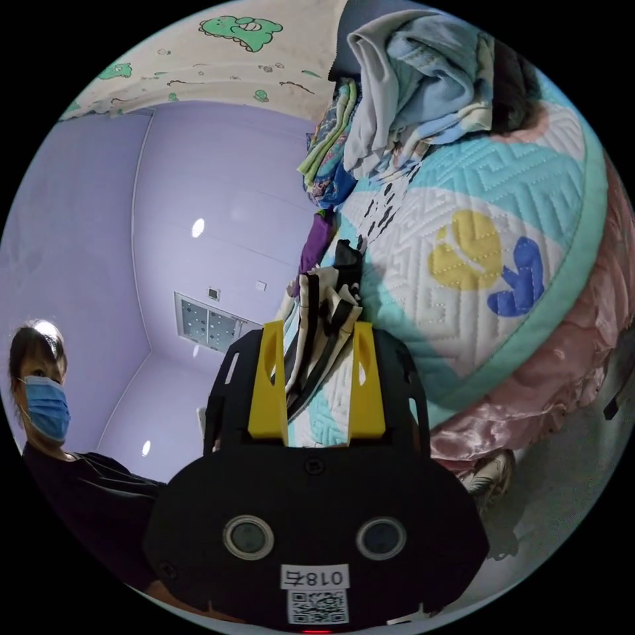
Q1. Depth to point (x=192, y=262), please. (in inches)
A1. It's roughly 61 inches from the lens.

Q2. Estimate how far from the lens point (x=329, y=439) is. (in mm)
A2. It's about 174 millimeters away.

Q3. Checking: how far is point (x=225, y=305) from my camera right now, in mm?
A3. The camera is 1861 millimeters from point (x=225, y=305).

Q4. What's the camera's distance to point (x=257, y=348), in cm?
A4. It's roughly 9 centimeters from the lens.

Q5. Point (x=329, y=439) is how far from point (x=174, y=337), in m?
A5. approx 2.96 meters

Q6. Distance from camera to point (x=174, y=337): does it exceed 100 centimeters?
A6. yep

